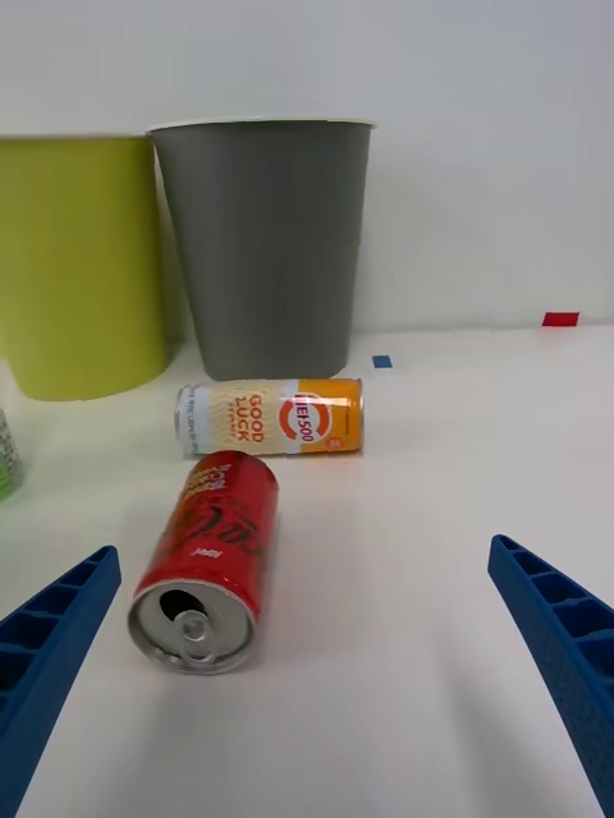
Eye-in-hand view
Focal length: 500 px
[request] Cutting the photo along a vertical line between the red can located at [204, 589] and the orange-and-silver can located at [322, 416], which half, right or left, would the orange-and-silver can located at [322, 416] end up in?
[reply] Right.
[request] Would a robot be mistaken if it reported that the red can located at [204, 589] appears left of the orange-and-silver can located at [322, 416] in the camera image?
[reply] No.
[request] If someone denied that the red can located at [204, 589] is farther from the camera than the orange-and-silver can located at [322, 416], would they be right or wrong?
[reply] Right.
